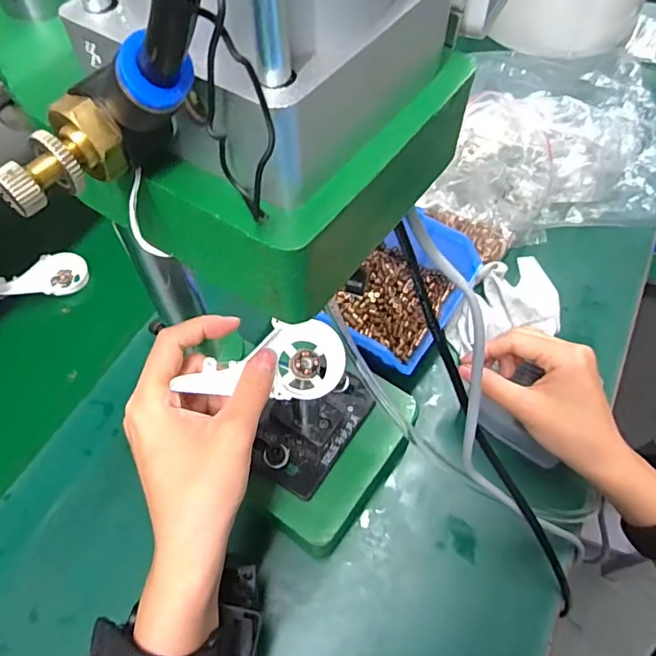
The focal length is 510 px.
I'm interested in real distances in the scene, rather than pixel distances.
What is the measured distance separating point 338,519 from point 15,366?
354mm

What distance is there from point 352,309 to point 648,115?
456 millimetres

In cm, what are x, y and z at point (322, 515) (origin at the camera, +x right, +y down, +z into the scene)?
(-0.4, 12.3, 33.0)

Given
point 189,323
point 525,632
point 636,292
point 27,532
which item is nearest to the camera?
point 189,323

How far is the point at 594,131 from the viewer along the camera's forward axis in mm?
490

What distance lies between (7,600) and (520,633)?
34.6 centimetres

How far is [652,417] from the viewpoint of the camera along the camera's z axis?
0.70 m

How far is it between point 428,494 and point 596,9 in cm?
61.4

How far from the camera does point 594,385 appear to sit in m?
0.33

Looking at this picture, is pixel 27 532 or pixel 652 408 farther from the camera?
pixel 652 408

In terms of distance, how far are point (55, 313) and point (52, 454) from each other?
162 millimetres

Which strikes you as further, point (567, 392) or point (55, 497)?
point (55, 497)

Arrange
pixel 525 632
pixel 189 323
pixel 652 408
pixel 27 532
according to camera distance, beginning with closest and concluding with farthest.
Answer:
pixel 189 323 < pixel 525 632 < pixel 27 532 < pixel 652 408

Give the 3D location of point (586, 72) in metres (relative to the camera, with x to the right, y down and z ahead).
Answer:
(0.319, -0.316, 0.655)

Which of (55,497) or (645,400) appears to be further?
(645,400)

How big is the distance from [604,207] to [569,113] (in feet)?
0.34

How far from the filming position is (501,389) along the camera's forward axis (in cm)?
35.3

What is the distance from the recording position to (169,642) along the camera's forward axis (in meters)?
0.22

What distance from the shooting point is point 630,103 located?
61.3 cm

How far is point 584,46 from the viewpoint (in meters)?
0.68

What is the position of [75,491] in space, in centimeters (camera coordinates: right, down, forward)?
(-19.0, 12.3, 37.1)

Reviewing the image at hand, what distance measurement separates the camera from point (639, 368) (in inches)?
29.13

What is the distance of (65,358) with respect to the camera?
1.630ft
